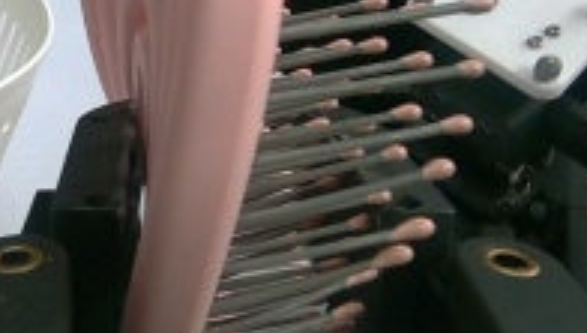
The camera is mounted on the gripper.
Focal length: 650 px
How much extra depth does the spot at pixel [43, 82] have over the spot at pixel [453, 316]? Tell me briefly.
My estimate is 0.304 metres.
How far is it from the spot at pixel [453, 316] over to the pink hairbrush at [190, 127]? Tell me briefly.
Somewhere around 0.038 metres.
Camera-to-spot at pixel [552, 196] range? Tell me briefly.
I'd say 0.225 metres.
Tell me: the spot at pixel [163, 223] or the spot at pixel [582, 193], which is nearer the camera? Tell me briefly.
The closer one is the spot at pixel [163, 223].
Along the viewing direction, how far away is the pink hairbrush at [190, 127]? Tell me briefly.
That's 0.058 metres.
